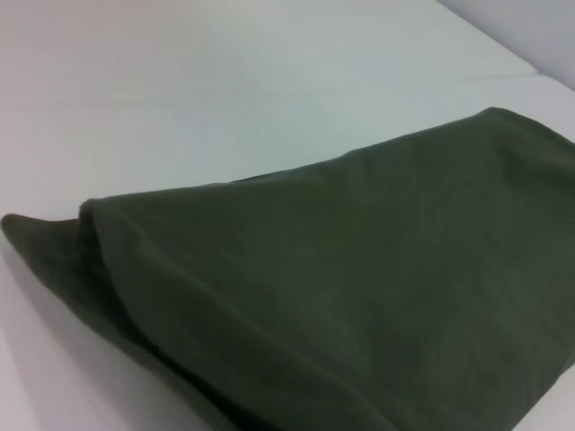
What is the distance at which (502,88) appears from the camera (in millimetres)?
737

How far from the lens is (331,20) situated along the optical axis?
71.2 cm

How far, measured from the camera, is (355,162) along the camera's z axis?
425 millimetres

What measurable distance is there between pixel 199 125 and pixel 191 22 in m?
0.192

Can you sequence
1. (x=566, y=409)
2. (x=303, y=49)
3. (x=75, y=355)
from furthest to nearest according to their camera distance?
(x=303, y=49), (x=566, y=409), (x=75, y=355)

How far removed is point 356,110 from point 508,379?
0.305 m

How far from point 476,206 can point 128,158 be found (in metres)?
0.263

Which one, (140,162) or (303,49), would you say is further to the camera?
(303,49)

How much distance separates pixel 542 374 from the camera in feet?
1.070

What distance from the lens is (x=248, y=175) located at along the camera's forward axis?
1.297 feet

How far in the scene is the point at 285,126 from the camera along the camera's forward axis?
1.533ft

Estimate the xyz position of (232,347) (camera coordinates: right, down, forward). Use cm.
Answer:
(-2.2, 5.9, 24.8)

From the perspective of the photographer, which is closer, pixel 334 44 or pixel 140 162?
pixel 140 162

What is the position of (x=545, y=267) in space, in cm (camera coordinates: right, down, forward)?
(19.0, 3.5, 39.7)

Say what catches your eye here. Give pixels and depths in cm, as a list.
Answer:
- shirt (359, 268): 33.1 cm

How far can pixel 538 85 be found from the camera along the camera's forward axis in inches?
31.53

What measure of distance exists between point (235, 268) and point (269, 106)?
0.228m

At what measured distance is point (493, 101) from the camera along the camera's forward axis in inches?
27.08
